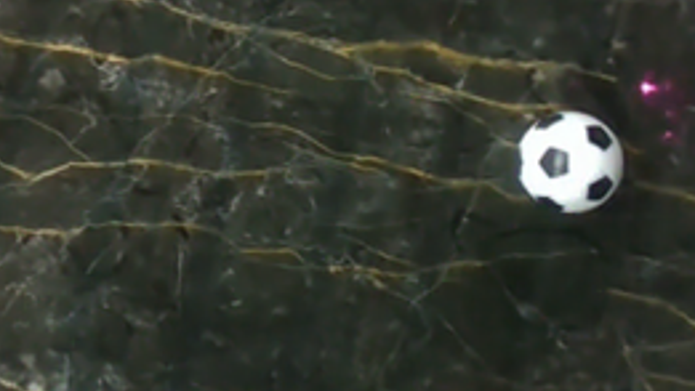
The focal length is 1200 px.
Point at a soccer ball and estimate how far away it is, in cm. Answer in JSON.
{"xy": [573, 152], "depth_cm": 41.2}
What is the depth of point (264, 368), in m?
0.431
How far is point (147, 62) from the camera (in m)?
0.436
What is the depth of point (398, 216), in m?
0.439
